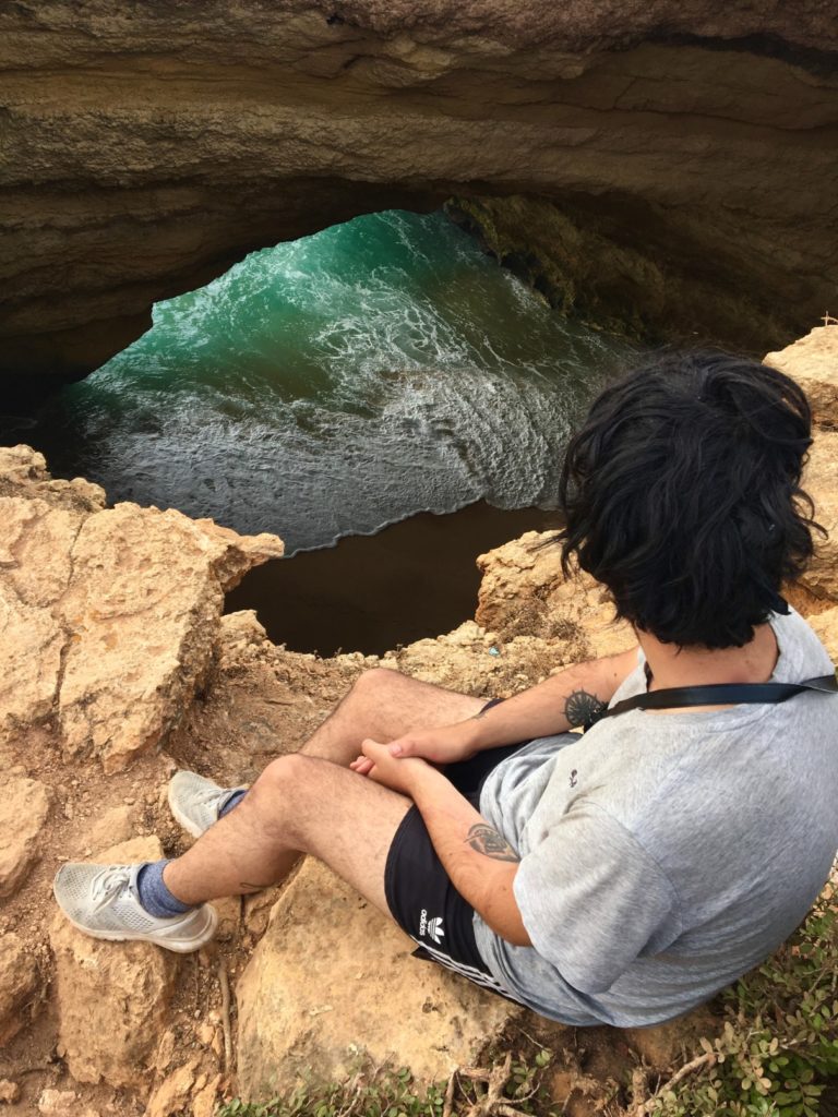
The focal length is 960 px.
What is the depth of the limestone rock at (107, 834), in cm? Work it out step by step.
Opposite edges: (85, 843), (136, 814)
Actual size: about 14.6 cm
Apparent size = sqrt((136 - 85)^2 + (843 - 814)^2) = 59 px
Depth = focal length * actual size / apparent size = 960 * 14.6 / 59 = 237.6 cm
